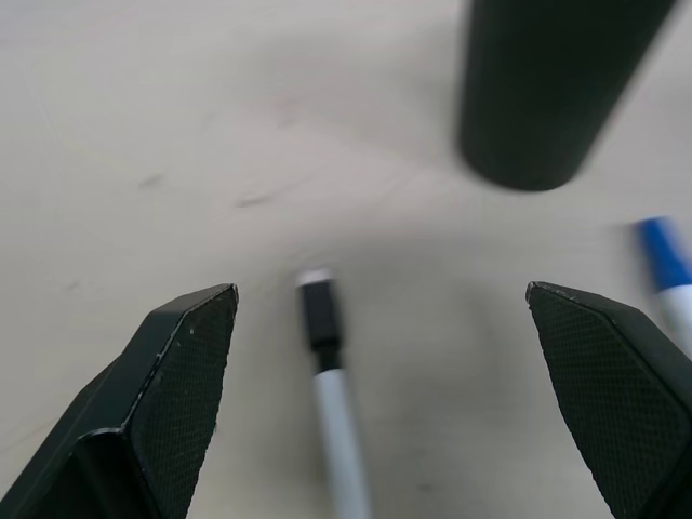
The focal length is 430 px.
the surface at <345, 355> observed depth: 0.152 meters.
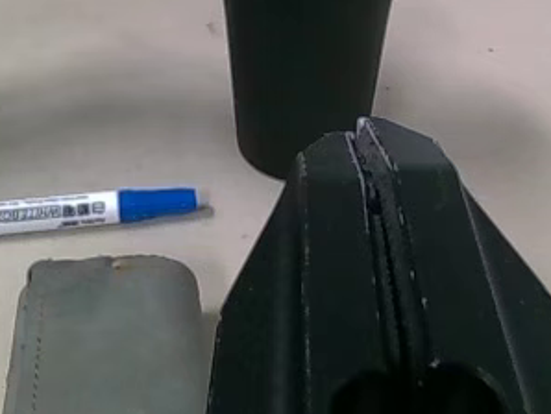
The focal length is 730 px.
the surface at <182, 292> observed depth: 0.245 meters.
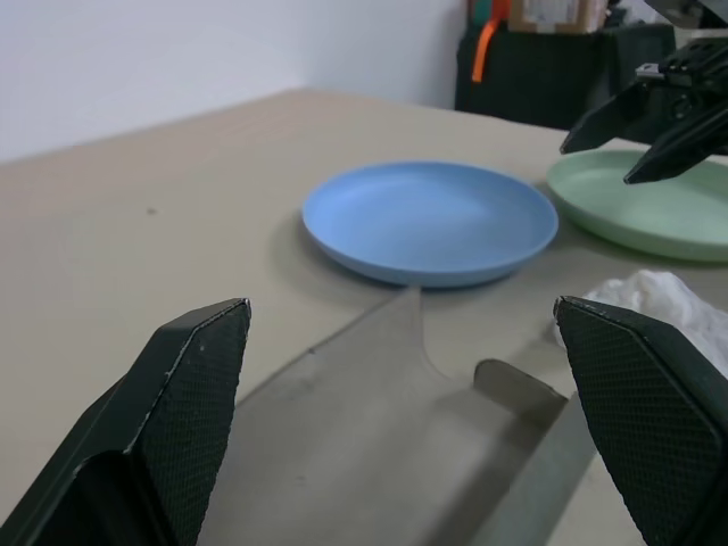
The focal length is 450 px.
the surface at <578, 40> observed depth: 1.032 meters.
